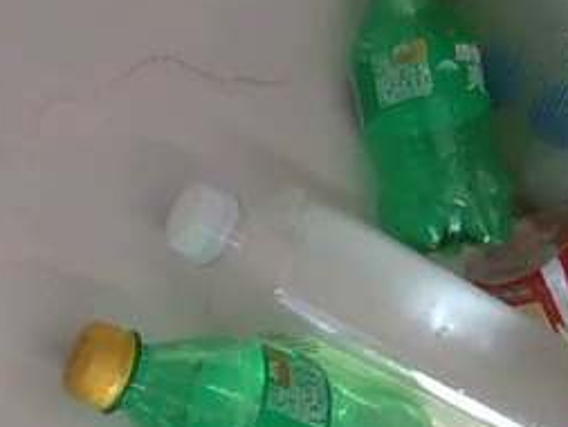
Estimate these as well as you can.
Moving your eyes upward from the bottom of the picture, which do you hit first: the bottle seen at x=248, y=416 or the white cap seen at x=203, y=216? the bottle
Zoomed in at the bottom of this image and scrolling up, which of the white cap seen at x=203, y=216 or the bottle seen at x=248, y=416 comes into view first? the bottle
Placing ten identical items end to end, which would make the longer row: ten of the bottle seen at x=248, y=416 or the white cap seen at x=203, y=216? the bottle
